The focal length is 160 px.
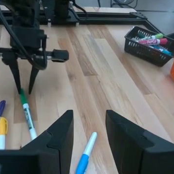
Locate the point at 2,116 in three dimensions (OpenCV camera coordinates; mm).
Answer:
(-168, 58, 301)

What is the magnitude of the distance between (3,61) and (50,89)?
12.0cm

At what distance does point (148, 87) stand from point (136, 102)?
0.243ft

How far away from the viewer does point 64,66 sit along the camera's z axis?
0.436 meters

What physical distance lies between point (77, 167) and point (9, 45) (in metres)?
0.393

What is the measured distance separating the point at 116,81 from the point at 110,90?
3.9 cm

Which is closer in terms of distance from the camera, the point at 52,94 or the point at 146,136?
the point at 146,136

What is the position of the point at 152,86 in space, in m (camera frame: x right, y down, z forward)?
(0.175, -0.001, 0.444)

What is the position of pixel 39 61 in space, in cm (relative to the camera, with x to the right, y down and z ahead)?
(-9.7, -5.1, 31.6)

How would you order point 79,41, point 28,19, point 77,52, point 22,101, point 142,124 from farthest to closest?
1. point 79,41
2. point 77,52
3. point 142,124
4. point 22,101
5. point 28,19

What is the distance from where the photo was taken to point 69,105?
34.9 cm

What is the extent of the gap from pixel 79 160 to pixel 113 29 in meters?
0.523

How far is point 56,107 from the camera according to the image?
0.340m

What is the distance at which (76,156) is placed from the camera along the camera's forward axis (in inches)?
10.94

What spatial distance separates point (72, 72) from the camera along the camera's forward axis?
425 mm

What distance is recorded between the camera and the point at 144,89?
1.407 feet

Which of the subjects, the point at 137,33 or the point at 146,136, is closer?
the point at 146,136

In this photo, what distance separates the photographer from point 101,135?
315 millimetres

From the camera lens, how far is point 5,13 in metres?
0.551

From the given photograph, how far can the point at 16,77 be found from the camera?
1.039 feet

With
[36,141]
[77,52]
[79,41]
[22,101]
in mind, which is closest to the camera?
[36,141]

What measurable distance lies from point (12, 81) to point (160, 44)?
485 mm

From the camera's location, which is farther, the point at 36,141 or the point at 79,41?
the point at 79,41
